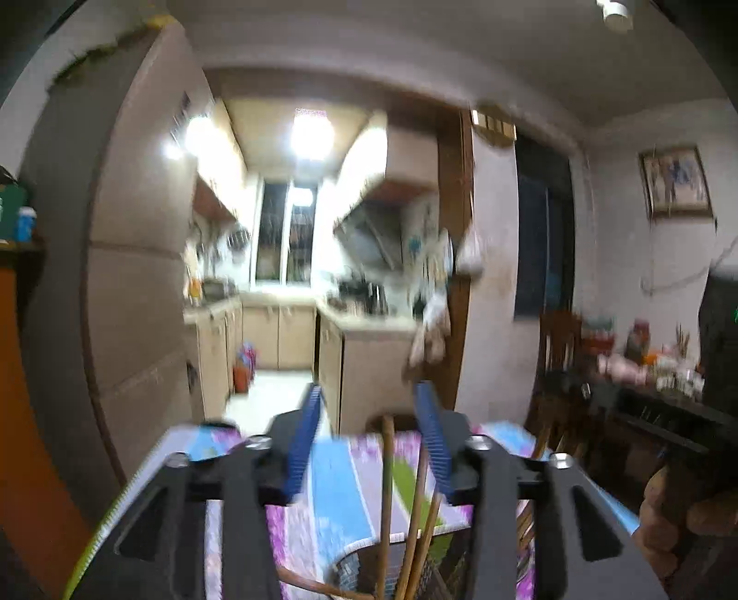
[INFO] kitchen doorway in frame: Yes.
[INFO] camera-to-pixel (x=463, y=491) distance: 0.2 ft.
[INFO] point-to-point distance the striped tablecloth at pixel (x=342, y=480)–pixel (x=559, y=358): 6.0 ft.
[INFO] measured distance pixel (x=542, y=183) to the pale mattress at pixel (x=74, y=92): No pale mattress visible.
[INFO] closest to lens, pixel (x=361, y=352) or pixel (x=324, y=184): Pixel (x=361, y=352).
